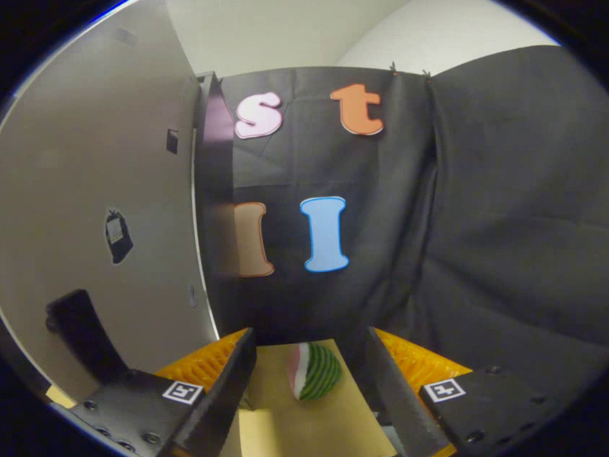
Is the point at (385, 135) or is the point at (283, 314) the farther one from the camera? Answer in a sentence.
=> Comparing the point at (385, 135) with the point at (283, 314), the object at greater depth is the point at (283, 314).
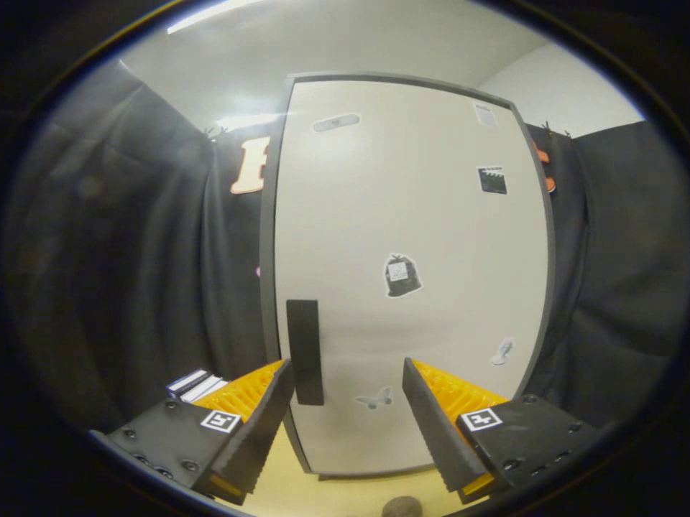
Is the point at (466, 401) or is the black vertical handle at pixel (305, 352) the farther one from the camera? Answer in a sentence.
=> Comparing the point at (466, 401) with the black vertical handle at pixel (305, 352), the object at greater depth is the black vertical handle at pixel (305, 352).
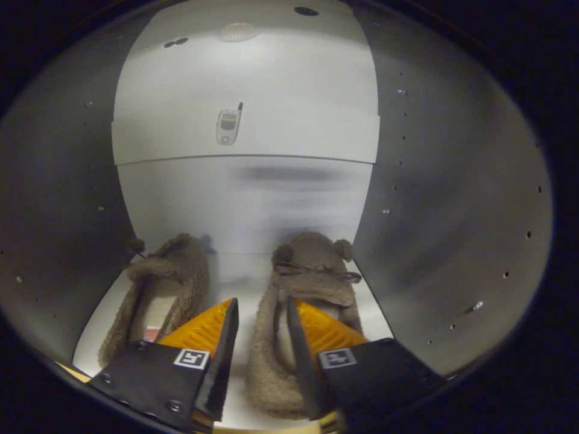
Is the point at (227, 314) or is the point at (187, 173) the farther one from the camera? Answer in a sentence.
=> Comparing the point at (227, 314) with the point at (187, 173), the object at greater depth is the point at (187, 173).
